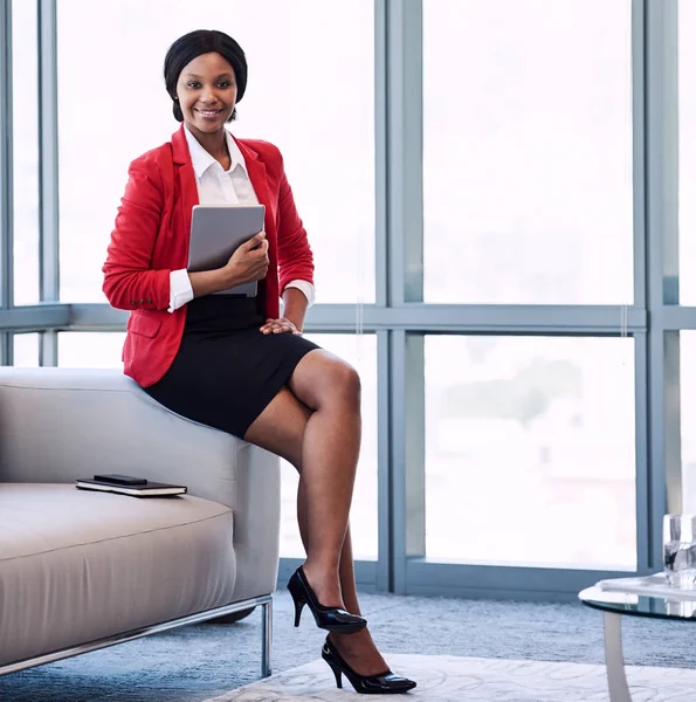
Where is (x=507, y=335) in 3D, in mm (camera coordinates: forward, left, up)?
(6995, -505, 50)

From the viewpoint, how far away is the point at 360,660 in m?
4.75

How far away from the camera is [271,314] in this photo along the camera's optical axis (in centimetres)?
543

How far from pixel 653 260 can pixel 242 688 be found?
2.38 m

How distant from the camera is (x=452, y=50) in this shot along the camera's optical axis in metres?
7.05

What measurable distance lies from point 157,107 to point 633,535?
2236 mm

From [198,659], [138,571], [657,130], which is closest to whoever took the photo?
[138,571]

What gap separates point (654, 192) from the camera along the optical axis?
21.9 ft

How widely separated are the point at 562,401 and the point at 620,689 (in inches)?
114

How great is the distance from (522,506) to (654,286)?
0.84 metres

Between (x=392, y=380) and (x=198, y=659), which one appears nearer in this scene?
(x=198, y=659)

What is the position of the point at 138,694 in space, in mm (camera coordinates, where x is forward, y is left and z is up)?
(4948, 471, -772)

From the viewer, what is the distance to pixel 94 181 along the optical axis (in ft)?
25.3

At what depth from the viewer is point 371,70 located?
713 centimetres

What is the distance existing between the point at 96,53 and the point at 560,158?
1.77 metres

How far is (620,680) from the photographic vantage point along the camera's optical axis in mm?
4056

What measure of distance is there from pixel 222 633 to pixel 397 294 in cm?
152

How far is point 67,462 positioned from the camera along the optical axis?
206 inches

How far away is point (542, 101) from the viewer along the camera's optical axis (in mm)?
6939

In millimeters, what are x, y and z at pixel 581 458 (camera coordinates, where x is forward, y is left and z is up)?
(6907, -734, -336)

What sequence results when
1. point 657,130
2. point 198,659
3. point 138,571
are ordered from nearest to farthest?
1. point 138,571
2. point 198,659
3. point 657,130

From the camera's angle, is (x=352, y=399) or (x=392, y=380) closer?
(x=352, y=399)
